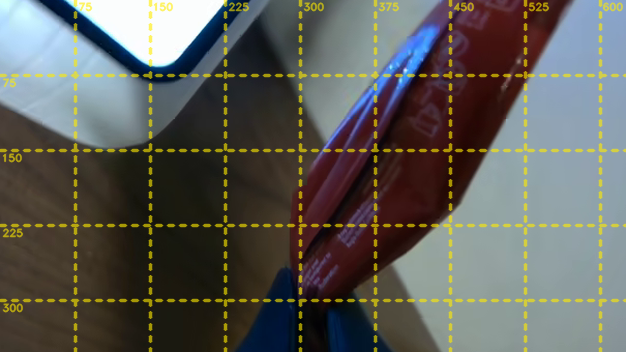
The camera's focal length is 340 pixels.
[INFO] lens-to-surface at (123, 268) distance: 18.2 cm
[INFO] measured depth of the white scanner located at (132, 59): 11.0 cm
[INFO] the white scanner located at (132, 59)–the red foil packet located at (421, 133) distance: 9.8 cm
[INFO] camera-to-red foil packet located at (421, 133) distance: 6.6 cm
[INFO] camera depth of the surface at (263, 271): 26.4 cm
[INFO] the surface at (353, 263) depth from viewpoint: 7.2 cm
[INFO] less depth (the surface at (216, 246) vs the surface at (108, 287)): the surface at (108, 287)
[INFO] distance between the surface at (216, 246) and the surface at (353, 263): 17.6 cm
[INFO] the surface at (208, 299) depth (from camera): 22.8 cm
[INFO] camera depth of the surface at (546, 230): 25.9 cm
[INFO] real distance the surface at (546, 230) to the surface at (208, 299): 25.5 cm
